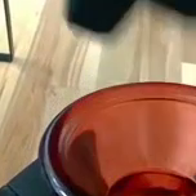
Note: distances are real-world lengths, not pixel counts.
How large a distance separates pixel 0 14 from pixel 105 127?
0.42 m

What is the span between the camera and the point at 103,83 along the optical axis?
0.42 metres

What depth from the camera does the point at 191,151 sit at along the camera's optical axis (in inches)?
3.97

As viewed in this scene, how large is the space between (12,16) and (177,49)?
0.19 metres

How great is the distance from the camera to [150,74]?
17.20 inches

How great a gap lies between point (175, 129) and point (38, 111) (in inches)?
11.97

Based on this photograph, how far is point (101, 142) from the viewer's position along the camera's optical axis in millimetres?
99

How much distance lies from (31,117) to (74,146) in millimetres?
306

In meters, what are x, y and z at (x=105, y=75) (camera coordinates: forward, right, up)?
(0.432, 0.008, 0.024)

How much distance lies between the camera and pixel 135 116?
10.2cm

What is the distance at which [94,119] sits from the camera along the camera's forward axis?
9.8cm

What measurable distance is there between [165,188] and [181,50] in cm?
37.9

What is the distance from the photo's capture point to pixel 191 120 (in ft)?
0.33

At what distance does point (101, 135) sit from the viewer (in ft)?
0.33

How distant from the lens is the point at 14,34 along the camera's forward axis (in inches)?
18.35

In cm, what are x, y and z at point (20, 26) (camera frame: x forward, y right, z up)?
(47.5, -8.8, 8.1)

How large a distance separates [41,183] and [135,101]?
1.34 inches

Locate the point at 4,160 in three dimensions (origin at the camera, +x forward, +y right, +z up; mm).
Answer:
(360, -79, -53)
